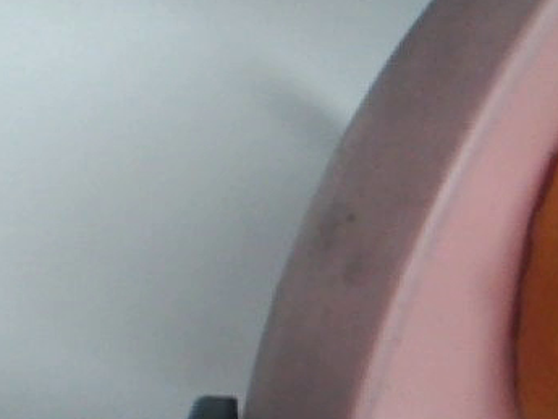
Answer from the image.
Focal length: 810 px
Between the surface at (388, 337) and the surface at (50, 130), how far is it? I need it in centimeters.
Just about 16.1 cm.
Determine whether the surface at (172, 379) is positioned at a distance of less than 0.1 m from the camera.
no
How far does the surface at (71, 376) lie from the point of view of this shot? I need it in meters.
0.232 m, roughly.
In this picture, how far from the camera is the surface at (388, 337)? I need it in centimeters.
It's about 7.8 cm away.
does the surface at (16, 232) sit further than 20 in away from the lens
no
